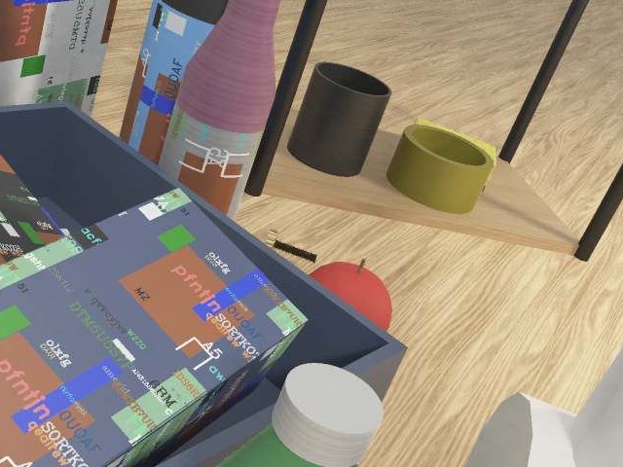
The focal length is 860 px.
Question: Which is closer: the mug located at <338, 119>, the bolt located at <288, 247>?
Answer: The bolt.

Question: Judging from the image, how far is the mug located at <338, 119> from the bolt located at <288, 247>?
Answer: Approximately 175 millimeters.

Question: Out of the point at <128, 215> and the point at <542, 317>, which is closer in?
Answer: The point at <128, 215>.

